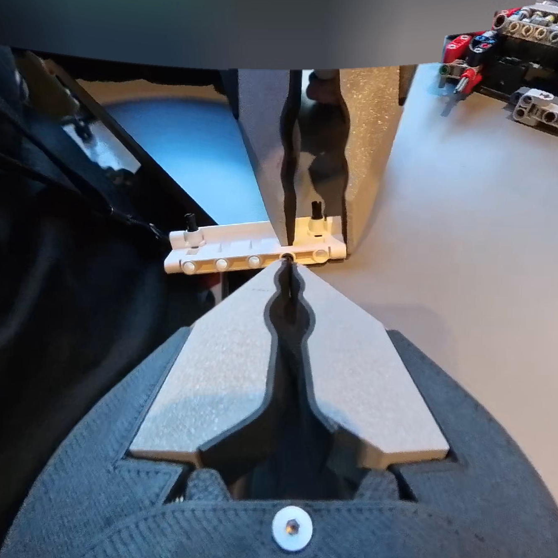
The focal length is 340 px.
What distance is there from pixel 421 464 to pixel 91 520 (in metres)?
0.058

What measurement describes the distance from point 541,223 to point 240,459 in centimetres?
18.3

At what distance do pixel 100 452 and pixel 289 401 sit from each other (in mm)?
81

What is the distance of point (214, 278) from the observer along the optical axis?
18.3 cm

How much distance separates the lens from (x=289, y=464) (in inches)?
4.67

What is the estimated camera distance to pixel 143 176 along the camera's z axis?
23.8 cm

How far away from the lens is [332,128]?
230mm

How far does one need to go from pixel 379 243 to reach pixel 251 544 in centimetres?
14.8

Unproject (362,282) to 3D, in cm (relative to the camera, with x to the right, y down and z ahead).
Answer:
(4.0, 0.3, 15.9)

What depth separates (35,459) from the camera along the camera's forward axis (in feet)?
0.416

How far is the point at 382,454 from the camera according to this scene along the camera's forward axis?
0.061 meters

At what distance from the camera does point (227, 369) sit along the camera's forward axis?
0.270ft

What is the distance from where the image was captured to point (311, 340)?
0.298 feet

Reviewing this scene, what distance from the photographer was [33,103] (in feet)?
0.875

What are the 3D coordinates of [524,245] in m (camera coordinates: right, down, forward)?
(0.120, -0.015, 0.159)

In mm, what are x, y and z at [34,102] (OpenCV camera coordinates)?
(-186, -133, 273)
